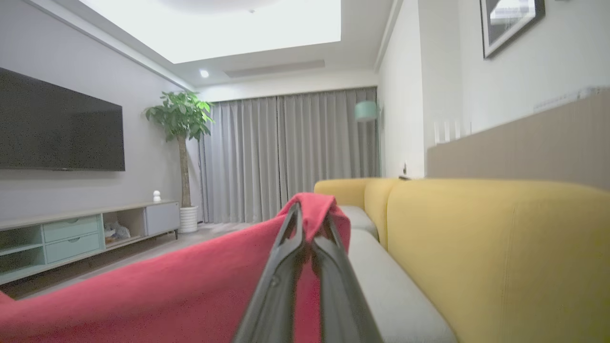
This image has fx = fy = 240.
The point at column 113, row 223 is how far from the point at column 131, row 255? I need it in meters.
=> 0.38 m
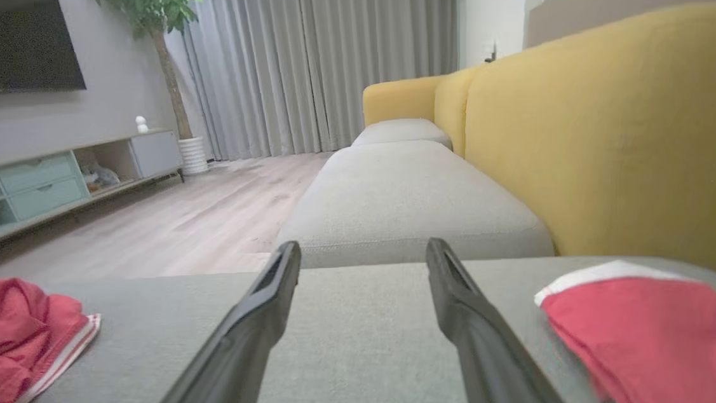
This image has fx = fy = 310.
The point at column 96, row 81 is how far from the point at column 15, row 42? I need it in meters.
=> 0.63 m
